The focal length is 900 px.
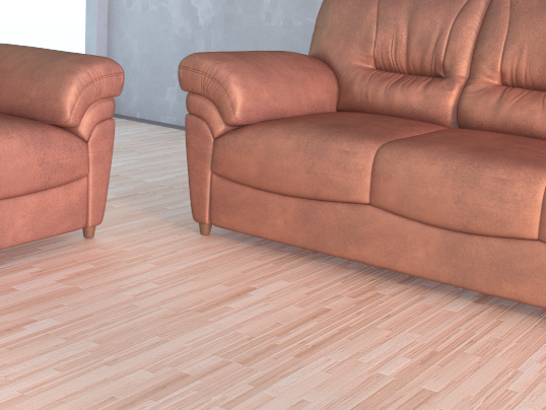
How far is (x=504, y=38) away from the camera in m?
3.23

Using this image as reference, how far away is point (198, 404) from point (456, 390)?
0.61 meters

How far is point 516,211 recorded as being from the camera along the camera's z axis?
255 cm

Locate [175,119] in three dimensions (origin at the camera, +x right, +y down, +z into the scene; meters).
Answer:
(-0.59, -0.52, 5.56)

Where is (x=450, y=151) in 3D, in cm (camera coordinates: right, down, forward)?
(54, -16, 272)

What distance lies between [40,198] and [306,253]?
0.91m

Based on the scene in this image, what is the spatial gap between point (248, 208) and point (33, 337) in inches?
39.8

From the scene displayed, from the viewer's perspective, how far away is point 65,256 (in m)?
2.98

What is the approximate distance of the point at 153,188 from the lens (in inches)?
157

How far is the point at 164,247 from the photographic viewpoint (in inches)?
123

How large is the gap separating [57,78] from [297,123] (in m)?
0.80

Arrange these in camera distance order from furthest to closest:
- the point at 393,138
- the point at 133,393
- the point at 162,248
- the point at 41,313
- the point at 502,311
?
the point at 162,248
the point at 393,138
the point at 502,311
the point at 41,313
the point at 133,393

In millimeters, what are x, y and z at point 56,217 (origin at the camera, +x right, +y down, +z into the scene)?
(-700, 41, 2997)

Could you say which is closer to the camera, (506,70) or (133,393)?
(133,393)

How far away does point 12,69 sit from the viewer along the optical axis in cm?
311

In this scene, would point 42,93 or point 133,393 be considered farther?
point 42,93

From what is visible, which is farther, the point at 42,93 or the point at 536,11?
the point at 536,11

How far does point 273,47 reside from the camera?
506 centimetres

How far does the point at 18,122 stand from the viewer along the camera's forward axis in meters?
2.89

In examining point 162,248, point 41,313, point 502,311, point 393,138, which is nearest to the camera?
point 41,313

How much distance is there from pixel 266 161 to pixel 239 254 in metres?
0.34

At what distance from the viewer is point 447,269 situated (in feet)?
8.93

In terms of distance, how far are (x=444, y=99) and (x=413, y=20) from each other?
1.22 feet
